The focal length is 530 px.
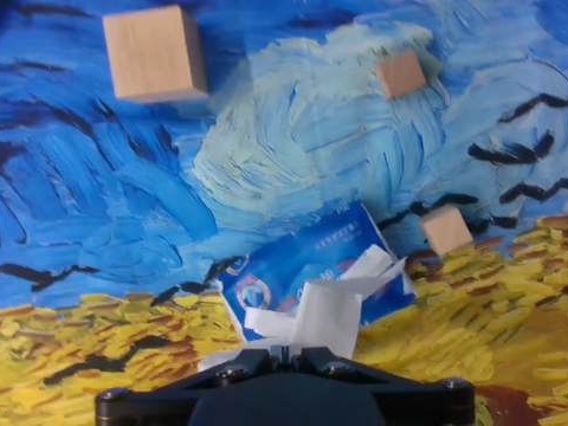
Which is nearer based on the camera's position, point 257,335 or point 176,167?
point 257,335

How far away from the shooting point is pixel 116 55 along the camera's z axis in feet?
1.311

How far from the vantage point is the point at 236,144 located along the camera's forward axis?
458mm

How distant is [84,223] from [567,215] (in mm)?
417

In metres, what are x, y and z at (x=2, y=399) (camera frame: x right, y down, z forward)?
(-0.255, 0.169, 0.495)

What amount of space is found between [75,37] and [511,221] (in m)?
0.401

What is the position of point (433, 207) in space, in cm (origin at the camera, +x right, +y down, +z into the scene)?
(12.9, -0.5, 45.8)

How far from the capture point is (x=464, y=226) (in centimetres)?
42.9

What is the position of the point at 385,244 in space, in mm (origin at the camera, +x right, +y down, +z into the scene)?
(81, 25, 425)

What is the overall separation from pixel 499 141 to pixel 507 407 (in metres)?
0.235

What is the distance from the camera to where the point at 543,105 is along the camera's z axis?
0.444 metres

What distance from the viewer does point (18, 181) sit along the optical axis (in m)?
0.471

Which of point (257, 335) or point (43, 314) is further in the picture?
point (43, 314)

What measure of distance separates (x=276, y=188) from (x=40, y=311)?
23.8 centimetres

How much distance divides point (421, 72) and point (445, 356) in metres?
0.246

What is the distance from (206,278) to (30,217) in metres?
0.162

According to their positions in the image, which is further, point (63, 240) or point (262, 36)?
point (63, 240)

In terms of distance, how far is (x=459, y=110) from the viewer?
1.467ft

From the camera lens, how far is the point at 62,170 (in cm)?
46.8

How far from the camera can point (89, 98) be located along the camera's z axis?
45.8 cm

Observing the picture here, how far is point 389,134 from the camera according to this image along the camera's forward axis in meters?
0.451
